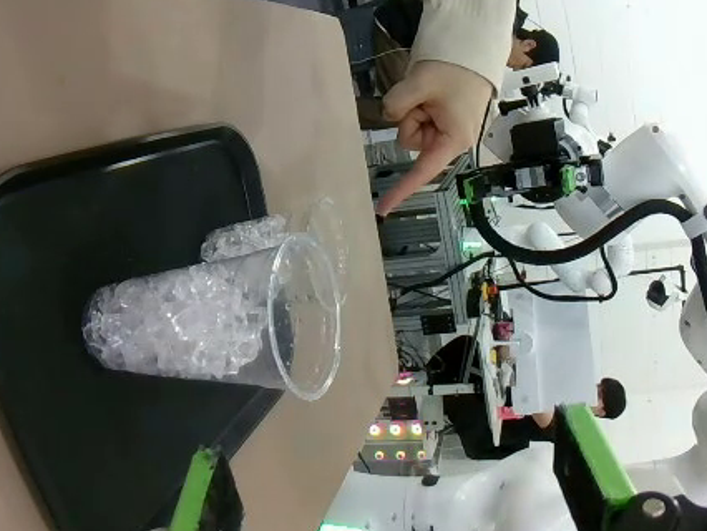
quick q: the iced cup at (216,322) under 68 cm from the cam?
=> yes
